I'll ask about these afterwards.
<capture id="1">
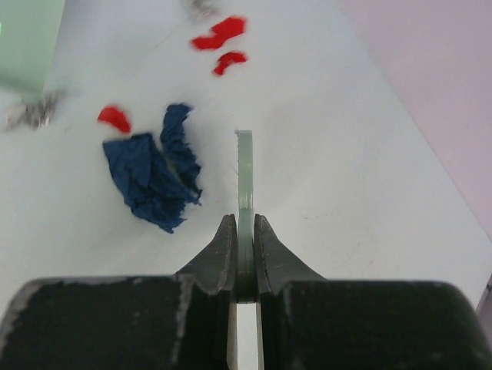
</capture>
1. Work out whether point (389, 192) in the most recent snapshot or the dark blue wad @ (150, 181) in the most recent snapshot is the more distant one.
point (389, 192) in the most recent snapshot
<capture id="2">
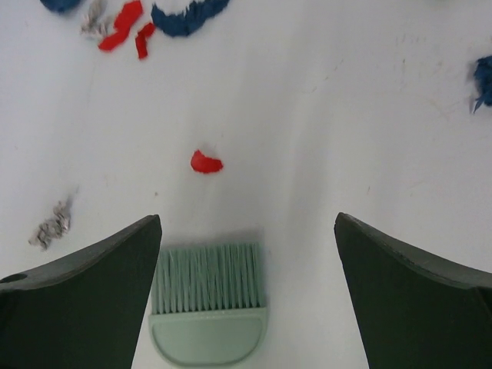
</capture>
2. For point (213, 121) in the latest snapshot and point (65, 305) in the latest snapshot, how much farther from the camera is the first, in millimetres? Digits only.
273
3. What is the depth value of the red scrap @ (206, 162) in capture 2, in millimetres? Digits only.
328
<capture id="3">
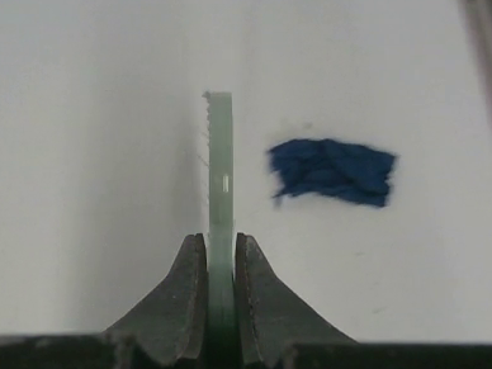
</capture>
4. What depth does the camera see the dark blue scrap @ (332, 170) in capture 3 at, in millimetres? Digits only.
439
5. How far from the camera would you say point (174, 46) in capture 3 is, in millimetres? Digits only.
498
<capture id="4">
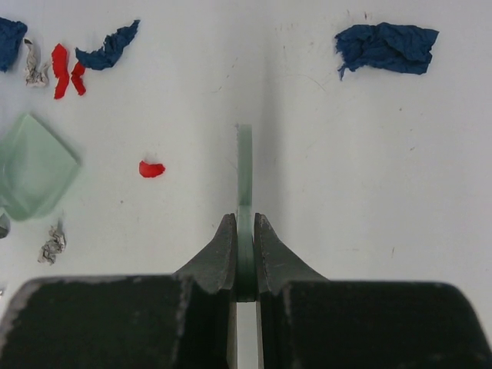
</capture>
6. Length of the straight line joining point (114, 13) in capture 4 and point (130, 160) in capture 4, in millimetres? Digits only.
234
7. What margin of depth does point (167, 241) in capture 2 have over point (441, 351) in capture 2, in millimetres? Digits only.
252
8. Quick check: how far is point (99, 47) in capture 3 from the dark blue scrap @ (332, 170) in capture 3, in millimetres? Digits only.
265
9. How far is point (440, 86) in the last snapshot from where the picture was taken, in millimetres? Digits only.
344
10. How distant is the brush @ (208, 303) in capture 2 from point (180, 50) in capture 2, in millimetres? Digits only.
303
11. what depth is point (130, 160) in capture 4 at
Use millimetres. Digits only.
432
